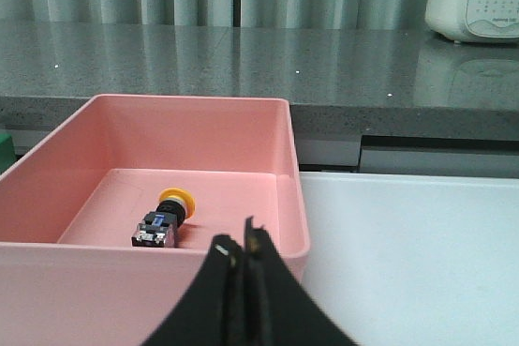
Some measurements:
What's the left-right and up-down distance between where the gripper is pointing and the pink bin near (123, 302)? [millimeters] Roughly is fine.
75 left, 132 down
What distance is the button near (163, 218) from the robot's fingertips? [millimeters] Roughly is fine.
317
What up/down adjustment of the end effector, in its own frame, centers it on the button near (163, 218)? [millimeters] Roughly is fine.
144 down
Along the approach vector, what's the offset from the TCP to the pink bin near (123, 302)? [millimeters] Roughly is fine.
146
